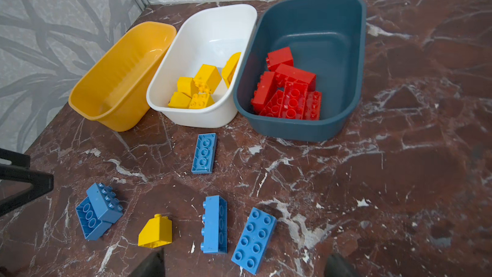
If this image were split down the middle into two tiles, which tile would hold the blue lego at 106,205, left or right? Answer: left
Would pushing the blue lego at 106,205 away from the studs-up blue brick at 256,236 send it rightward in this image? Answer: no
